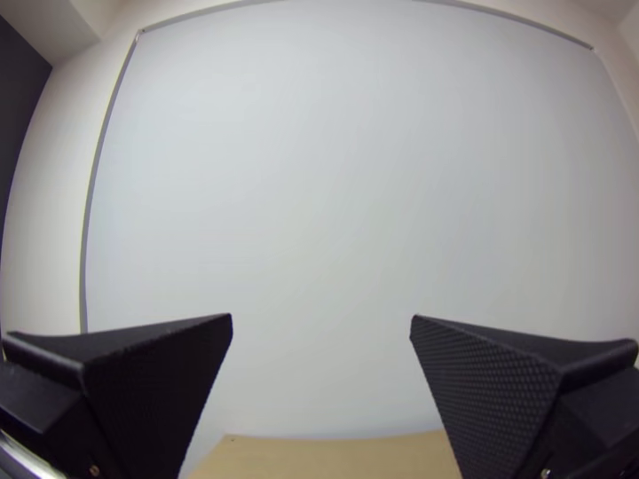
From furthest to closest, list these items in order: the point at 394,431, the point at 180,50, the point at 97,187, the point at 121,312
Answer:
1. the point at 180,50
2. the point at 97,187
3. the point at 121,312
4. the point at 394,431

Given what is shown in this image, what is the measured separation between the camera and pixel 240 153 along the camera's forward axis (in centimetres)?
67.0

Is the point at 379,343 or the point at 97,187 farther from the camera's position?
the point at 97,187

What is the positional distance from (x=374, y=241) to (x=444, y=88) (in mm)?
462

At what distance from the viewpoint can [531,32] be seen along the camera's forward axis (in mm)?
739

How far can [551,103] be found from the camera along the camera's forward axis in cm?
67.1

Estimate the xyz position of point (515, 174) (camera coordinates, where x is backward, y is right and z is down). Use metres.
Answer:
(-0.630, 0.478, -0.162)

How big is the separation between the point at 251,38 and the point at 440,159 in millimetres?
644

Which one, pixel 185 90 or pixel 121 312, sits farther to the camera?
pixel 185 90

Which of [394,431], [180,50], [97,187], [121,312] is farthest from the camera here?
[180,50]

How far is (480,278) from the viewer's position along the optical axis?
58.7cm

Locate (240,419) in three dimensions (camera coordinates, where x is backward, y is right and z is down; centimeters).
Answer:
(-53.8, -16.4, 36.9)

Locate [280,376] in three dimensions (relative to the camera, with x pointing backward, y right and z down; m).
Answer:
(-0.559, -0.076, 0.270)

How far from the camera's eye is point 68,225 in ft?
2.17

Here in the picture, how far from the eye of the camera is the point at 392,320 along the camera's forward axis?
577 millimetres

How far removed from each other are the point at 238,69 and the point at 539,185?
2.790 ft

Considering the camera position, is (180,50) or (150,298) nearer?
(150,298)

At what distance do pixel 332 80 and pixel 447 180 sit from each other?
1.239 ft

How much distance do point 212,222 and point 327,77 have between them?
458mm

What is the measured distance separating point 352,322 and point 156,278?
0.44 meters

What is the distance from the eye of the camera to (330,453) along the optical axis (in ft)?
1.52

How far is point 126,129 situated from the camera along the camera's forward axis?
28.11 inches

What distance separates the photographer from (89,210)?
2.188 feet
